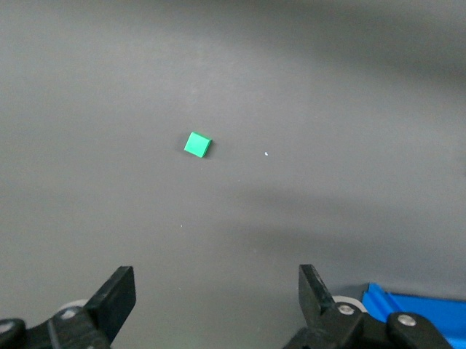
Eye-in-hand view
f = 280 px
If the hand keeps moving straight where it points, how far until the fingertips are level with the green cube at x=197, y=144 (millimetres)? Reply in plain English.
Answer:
The approach-axis offset between the TCP and the green cube at x=197, y=144 is 361 millimetres.
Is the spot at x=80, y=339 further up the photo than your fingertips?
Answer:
No.
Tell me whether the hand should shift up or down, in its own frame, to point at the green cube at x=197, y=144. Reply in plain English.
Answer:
In the end effector's frame, pointing straight at the green cube at x=197, y=144 requires the gripper to move up.
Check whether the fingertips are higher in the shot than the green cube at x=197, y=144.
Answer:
No.
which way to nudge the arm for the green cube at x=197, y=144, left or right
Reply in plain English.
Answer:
From the hand's current position, the green cube at x=197, y=144 is to the left.
